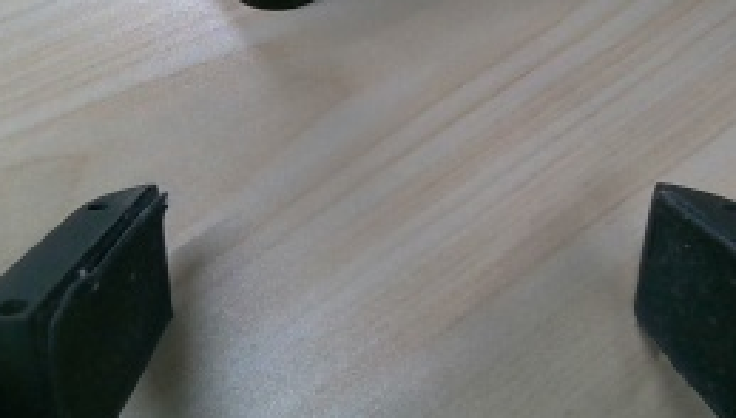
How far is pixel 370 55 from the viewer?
0.421 ft

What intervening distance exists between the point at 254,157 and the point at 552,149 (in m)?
0.057

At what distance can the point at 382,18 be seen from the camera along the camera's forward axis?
133 millimetres

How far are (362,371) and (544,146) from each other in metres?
0.055

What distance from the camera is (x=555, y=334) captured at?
0.341 feet

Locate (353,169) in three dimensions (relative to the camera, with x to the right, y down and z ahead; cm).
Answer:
(-0.3, -0.8, 11.6)

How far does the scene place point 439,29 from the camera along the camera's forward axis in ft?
0.433

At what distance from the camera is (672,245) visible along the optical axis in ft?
0.274

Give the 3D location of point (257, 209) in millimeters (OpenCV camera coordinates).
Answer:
(-20, 0, 112)

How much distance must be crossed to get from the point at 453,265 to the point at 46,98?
0.087 m

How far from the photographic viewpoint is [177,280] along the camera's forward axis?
0.347ft

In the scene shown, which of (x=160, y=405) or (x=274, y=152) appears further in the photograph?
(x=274, y=152)

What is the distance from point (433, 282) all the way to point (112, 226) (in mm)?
54

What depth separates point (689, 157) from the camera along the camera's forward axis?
0.120m

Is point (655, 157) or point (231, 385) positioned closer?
point (231, 385)

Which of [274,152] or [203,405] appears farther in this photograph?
[274,152]

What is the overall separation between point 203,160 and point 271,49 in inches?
1.16

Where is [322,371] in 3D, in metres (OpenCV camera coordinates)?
(-0.007, 0.026, 0.100)

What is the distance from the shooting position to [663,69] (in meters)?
0.129

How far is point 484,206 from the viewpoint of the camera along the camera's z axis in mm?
114

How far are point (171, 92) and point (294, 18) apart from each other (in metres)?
0.031
